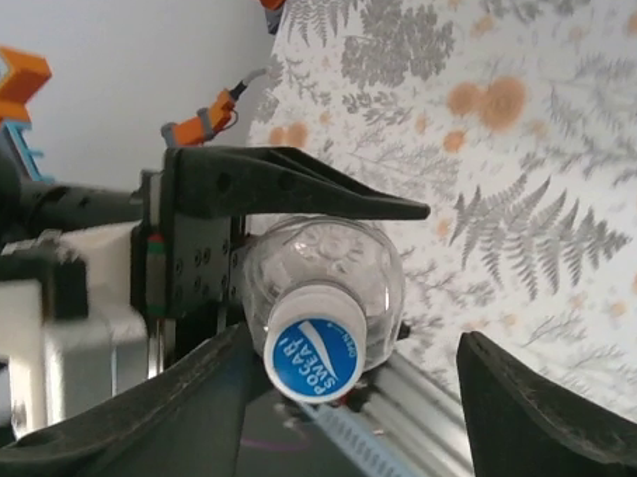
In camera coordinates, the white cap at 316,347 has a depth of 15.6 centimetres.
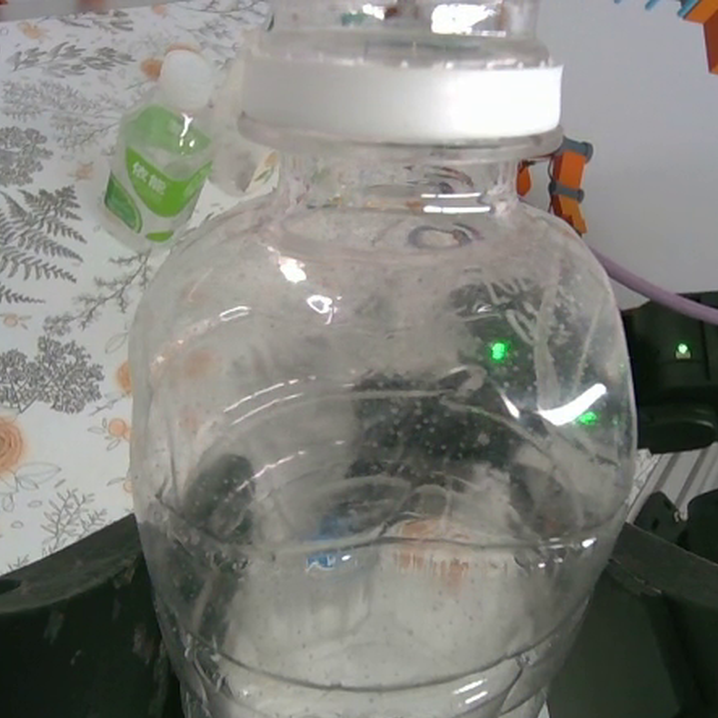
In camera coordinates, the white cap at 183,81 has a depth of 39.2 centimetres.
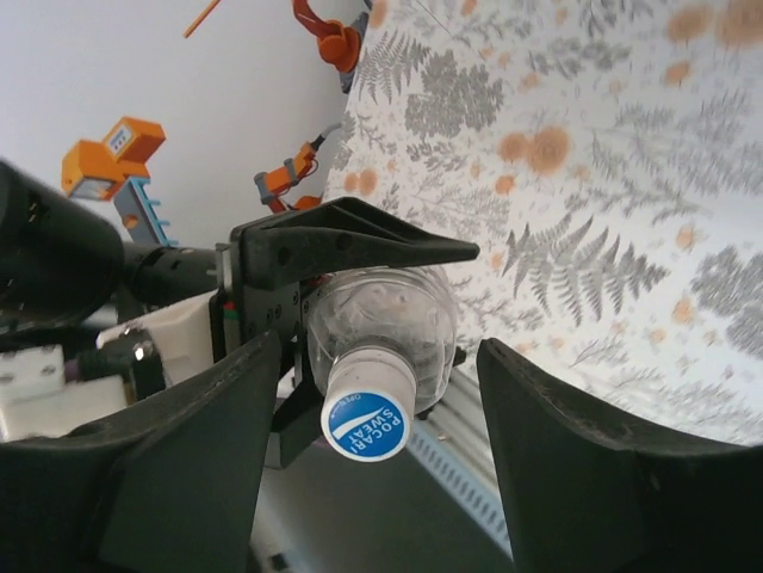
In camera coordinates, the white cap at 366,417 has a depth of 14.6 centimetres.
